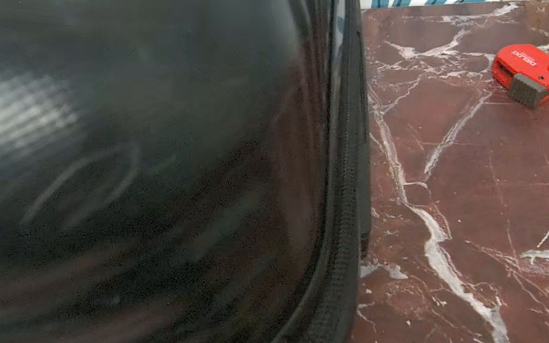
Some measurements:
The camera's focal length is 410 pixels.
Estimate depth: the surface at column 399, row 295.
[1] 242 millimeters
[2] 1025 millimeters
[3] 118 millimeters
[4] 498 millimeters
[1]
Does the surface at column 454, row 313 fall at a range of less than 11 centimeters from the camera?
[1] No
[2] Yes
[1]
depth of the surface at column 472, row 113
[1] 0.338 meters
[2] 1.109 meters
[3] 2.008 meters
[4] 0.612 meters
[1]
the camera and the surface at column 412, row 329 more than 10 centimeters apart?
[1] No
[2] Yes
[2]
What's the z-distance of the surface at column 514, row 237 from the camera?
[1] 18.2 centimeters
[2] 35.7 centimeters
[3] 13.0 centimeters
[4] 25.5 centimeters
[4]
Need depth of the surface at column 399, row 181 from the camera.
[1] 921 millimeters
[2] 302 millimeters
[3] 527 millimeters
[2]
